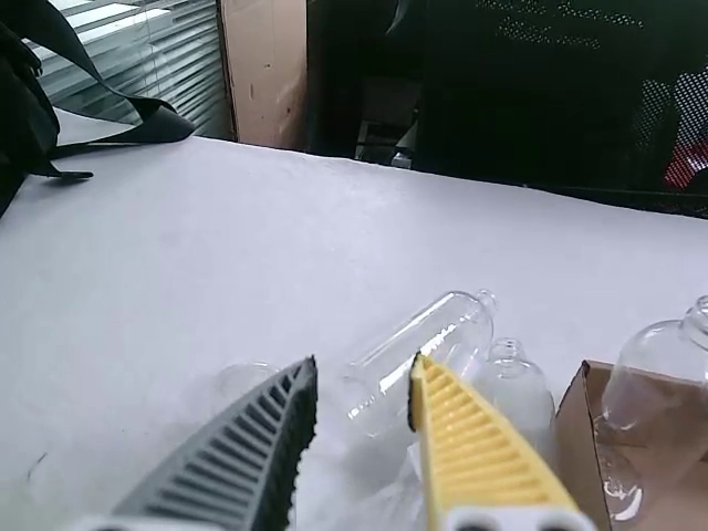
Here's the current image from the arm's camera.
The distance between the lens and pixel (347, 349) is 278 mm.
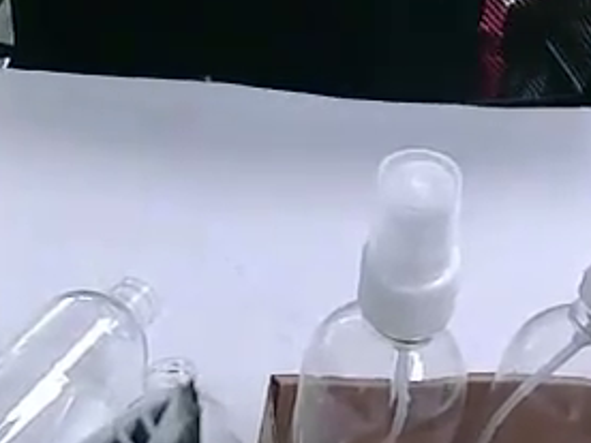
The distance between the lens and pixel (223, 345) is 308 mm.
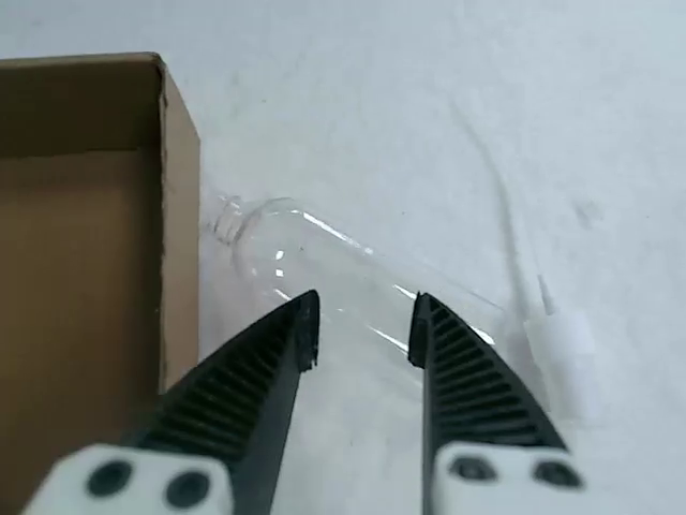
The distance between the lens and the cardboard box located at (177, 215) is 167 mm.
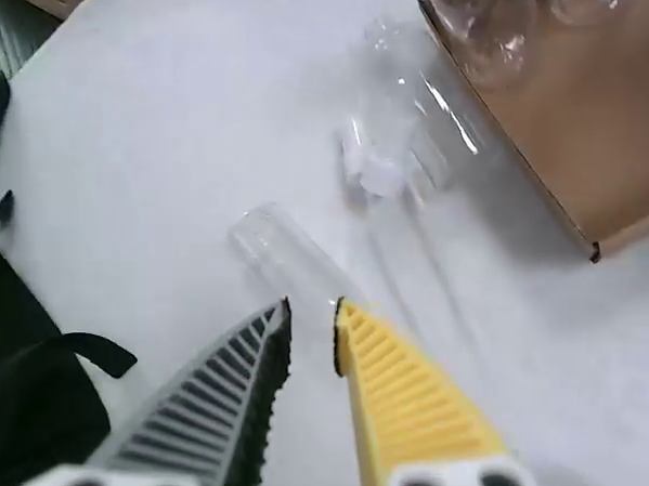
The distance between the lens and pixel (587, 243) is 225 mm.
